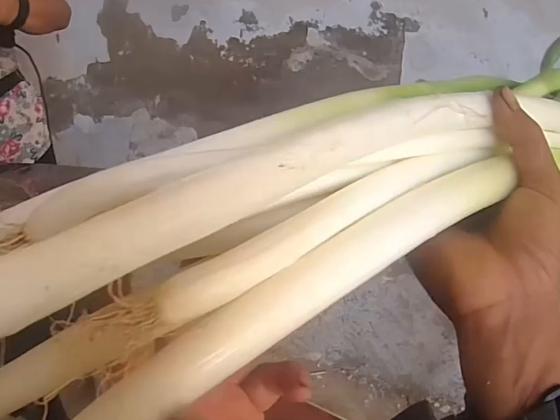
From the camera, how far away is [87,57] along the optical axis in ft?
3.605

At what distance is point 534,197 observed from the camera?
0.583ft

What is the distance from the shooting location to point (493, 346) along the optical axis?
0.565ft

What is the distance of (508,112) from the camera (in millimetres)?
187

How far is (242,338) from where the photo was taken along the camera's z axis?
5.04 inches

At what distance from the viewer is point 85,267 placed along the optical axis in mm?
87

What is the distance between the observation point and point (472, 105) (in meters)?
0.185

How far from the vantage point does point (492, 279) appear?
0.582 ft

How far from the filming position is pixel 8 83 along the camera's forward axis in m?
0.758
